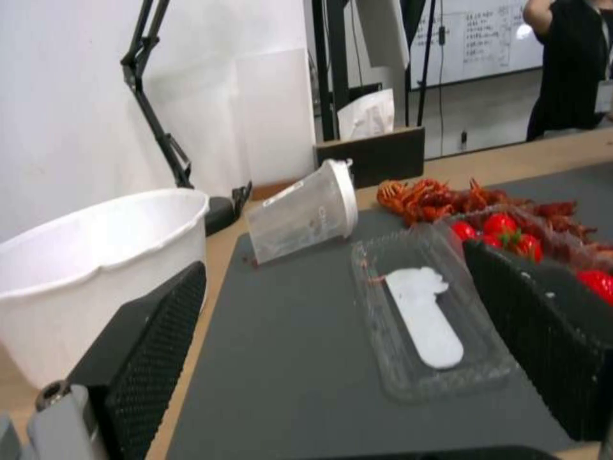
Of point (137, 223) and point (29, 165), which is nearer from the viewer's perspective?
point (137, 223)

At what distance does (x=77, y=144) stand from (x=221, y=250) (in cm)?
49.1

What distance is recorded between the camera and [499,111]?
2743 millimetres

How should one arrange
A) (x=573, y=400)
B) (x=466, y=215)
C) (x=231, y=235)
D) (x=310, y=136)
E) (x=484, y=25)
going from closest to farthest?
(x=573, y=400) < (x=466, y=215) < (x=231, y=235) < (x=310, y=136) < (x=484, y=25)

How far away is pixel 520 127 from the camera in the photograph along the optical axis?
2.782 meters

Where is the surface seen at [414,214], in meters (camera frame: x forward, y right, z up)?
(0.453, 0.158, 0.021)

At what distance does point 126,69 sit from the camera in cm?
62.7

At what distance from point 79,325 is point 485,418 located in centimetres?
31.6

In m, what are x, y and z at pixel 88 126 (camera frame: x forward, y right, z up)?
(0.723, -0.505, 0.187)

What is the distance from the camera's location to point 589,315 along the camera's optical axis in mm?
75

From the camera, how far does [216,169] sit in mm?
756

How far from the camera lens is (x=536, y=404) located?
0.207 m

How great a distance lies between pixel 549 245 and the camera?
32.2 cm

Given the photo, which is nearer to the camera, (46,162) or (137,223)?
(137,223)

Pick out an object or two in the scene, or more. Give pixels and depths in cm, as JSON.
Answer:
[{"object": "cup", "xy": [303, 213], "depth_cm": 42.2}]

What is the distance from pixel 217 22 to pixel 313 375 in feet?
2.078

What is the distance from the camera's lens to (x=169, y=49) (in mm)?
688

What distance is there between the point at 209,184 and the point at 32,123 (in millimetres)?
414
